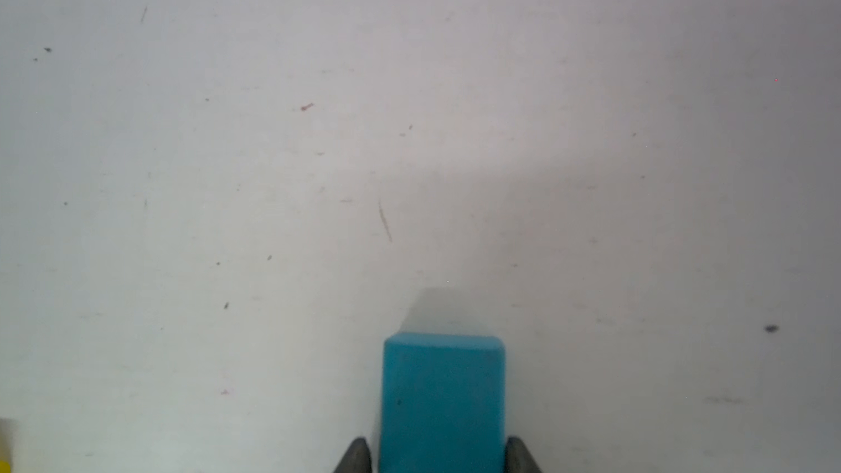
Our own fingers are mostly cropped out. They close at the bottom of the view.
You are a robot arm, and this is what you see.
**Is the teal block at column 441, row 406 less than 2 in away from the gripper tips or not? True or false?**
true

